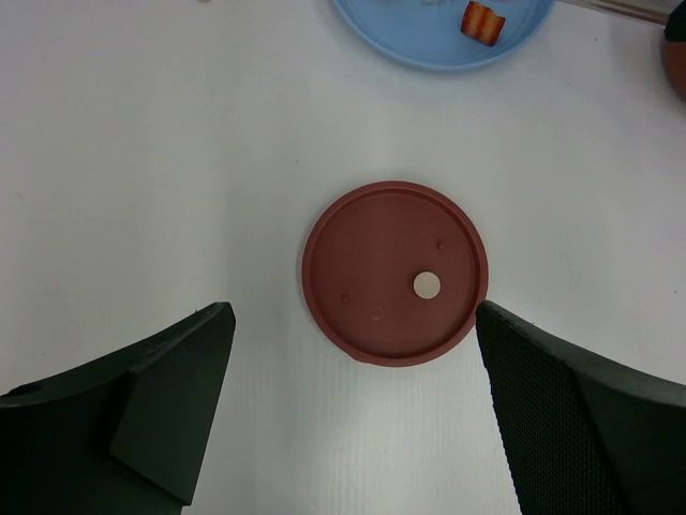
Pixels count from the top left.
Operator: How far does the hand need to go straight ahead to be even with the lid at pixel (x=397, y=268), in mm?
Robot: 127 mm
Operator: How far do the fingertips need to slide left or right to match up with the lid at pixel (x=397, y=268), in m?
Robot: right by 0.036 m
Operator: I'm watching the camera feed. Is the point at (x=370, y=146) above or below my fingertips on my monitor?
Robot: above
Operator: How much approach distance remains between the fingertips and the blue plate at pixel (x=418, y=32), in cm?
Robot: 29.7 cm
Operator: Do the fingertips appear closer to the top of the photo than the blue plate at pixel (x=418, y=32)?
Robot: no
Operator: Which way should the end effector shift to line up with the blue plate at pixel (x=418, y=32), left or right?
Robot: right
